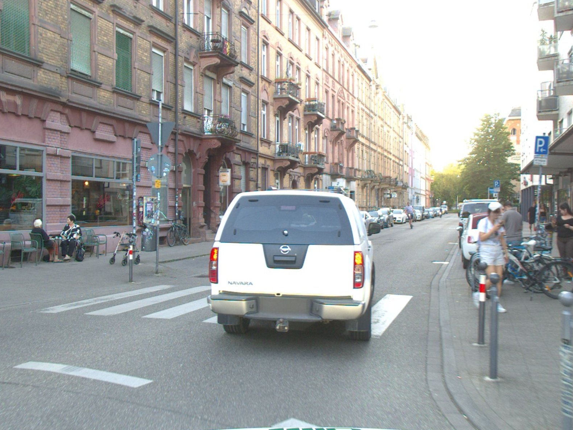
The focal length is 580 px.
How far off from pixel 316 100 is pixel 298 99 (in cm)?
474

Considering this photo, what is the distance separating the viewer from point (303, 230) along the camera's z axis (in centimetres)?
772

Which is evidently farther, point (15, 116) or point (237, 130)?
point (237, 130)

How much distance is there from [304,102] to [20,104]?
28.0 m

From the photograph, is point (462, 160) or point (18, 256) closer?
point (18, 256)

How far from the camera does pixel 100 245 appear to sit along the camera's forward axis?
18.7 metres

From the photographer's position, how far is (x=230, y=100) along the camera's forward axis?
1150 inches

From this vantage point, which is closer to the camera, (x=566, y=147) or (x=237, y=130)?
(x=566, y=147)

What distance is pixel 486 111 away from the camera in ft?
237

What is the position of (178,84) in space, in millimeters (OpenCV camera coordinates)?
(-4417, -5075, 23892)

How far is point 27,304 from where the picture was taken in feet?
32.3

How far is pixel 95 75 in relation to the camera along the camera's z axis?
1892cm

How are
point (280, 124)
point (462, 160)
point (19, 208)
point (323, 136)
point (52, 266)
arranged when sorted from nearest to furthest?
point (52, 266), point (19, 208), point (280, 124), point (323, 136), point (462, 160)

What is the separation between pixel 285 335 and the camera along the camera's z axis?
20.3ft

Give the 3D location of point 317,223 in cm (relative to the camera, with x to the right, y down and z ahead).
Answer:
(41, 10, 764)

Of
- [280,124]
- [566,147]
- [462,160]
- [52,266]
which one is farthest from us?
[462,160]

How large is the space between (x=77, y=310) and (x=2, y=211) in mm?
10636

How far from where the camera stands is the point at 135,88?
2120 cm

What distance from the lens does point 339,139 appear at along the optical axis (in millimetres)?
52818

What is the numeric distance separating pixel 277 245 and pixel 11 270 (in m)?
10.3

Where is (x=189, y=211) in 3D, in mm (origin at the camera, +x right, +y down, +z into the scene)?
(-4286, -144, 25835)

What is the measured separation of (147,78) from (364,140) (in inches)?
1751

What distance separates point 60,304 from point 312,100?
3359 cm
